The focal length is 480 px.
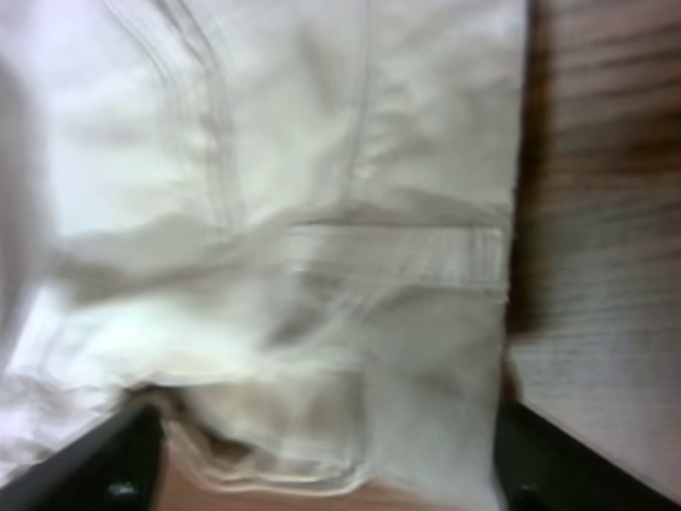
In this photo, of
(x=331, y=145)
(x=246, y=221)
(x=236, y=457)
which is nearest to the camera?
(x=331, y=145)

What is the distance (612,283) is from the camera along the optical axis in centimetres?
12.6

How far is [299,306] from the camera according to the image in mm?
155

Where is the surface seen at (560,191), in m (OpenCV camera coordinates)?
(0.056, -0.016, 0.122)

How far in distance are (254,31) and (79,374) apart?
178 millimetres

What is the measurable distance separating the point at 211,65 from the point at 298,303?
7.7cm

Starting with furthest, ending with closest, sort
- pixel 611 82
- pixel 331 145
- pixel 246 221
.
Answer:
pixel 246 221
pixel 331 145
pixel 611 82

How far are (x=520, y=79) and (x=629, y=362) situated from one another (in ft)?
0.272

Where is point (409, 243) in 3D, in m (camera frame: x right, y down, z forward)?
(0.019, -0.003, 0.135)

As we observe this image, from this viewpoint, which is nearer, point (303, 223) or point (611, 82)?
point (611, 82)

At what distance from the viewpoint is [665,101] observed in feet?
0.343

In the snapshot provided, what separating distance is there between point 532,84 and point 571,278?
0.053m

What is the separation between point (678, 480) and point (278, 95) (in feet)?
0.532

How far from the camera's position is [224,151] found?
0.147m

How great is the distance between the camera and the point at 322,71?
0.127m

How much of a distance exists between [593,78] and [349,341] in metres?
0.095

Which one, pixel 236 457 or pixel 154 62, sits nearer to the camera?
pixel 154 62

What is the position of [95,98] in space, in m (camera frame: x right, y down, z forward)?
(-0.085, -0.054, 0.160)

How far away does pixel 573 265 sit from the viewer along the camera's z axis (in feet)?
0.422

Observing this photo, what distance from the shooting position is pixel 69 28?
0.498 ft

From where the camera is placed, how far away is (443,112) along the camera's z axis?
121mm

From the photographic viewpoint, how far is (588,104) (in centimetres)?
11.1

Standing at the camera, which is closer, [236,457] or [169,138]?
[169,138]
